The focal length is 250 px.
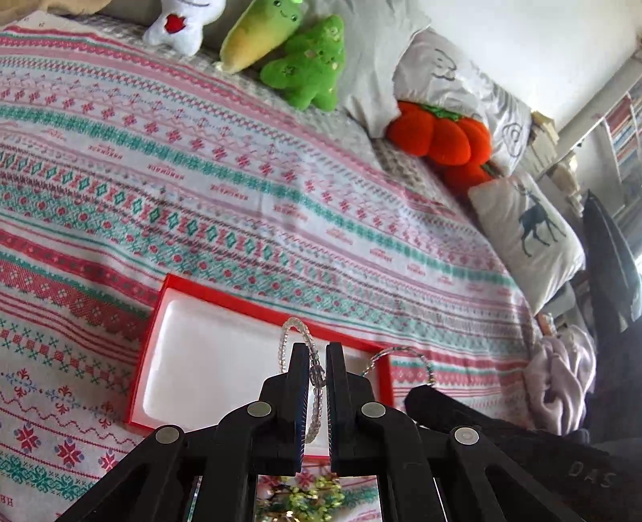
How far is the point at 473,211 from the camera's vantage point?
74.7 centimetres

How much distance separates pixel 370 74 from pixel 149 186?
1.885ft

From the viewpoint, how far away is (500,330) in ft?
1.523

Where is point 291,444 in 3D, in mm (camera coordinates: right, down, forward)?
(-8, 46, 68)

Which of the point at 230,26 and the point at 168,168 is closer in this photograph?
the point at 168,168

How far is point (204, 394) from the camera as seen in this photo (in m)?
0.155

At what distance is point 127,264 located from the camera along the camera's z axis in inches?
7.36

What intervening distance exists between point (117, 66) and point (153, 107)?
3.77 inches

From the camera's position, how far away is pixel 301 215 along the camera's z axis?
327mm

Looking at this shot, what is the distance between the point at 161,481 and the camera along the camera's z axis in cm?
4.7

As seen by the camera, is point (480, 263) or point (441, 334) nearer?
point (441, 334)

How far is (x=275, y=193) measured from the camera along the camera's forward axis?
1.054ft

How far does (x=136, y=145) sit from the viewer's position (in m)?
0.244

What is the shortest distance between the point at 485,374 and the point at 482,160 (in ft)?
2.001

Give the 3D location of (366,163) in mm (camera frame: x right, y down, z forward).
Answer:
(75, -175, 457)

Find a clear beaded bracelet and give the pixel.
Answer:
(295, 325)

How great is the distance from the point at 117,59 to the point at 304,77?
334 millimetres

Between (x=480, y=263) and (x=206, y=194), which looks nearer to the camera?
(x=206, y=194)
